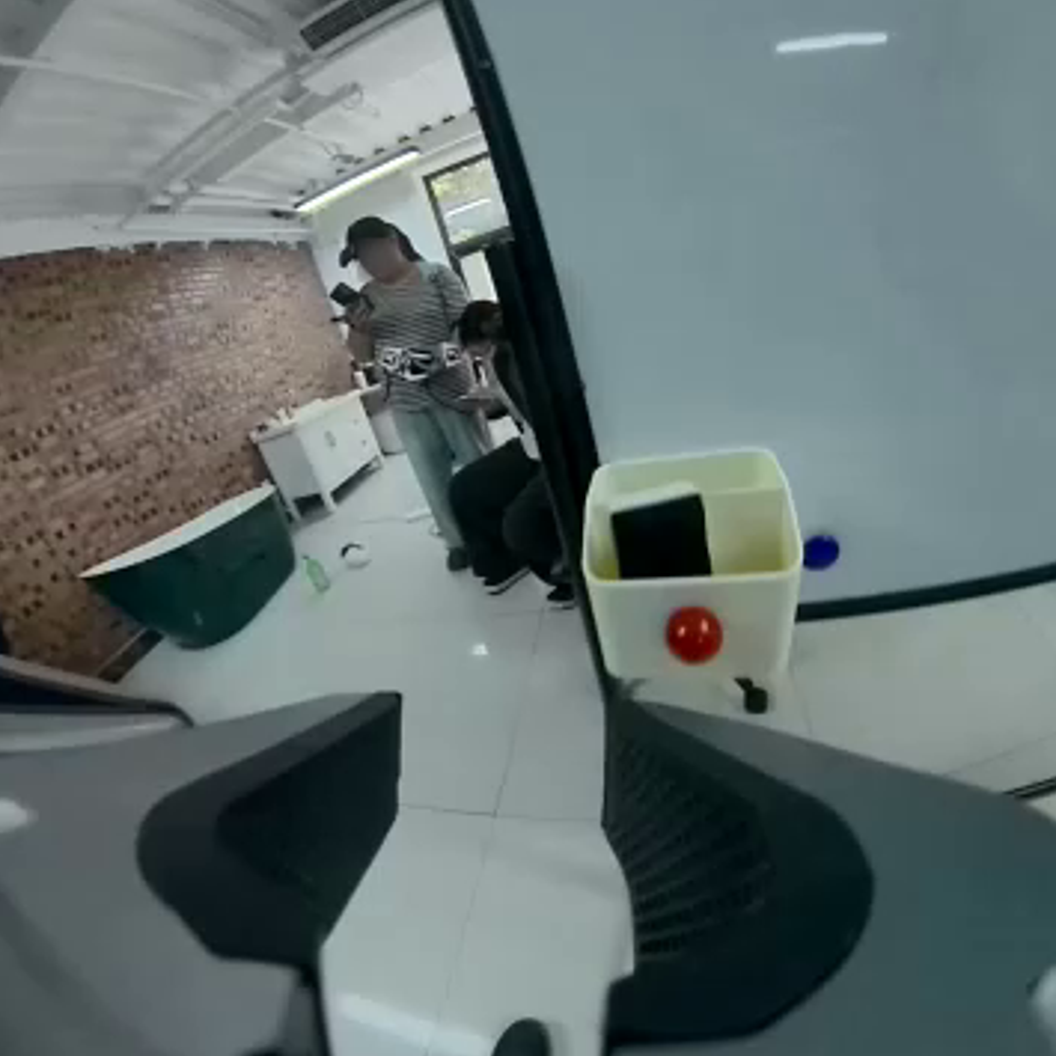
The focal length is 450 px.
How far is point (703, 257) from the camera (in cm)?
22.7
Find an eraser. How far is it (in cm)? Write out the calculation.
Pixel: (661, 536)
Endpoints: (614, 538), (706, 531)
Apparent size = √((706 − 614)² + (538 − 531)²) = 92 px
Actual size ≈ 5.6 cm
Distance = focal length × actual size ÷ apparent size = 450 × 5.6 ÷ 92 = 27.4 cm
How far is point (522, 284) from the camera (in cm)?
26.3
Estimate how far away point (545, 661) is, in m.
1.429
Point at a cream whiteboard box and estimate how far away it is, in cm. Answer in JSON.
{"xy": [754, 593], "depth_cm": 20.7}
